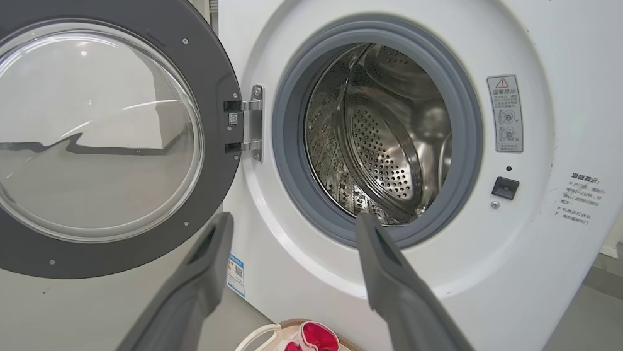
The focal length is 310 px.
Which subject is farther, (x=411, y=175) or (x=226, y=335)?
(x=411, y=175)

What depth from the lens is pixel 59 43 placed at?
331 millimetres

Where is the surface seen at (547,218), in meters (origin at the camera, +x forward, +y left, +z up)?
(0.327, -0.235, -0.043)

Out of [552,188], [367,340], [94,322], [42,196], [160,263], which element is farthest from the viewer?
[160,263]

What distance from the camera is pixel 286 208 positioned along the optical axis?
58.4 cm

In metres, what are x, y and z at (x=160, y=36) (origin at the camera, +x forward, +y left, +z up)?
(0.402, 0.207, 0.190)

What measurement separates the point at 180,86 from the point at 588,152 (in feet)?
1.56

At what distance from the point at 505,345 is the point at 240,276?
0.51 metres

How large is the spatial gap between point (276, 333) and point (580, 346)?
72.2 centimetres

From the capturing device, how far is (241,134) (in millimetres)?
543

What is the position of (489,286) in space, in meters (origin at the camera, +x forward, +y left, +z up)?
(0.377, -0.206, -0.129)

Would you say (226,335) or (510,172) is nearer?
(510,172)

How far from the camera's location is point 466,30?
33.7cm

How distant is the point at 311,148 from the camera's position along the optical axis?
631 mm

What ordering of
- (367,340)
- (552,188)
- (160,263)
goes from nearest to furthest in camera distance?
(552,188)
(367,340)
(160,263)

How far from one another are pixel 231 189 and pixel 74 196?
0.30 m

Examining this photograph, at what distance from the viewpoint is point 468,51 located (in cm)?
34.2

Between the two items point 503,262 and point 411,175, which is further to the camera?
point 411,175

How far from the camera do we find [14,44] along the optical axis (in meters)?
0.31

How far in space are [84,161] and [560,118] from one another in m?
0.54

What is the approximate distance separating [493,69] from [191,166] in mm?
428

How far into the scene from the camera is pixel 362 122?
76.9 centimetres

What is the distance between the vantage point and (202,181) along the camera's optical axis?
51.8 cm
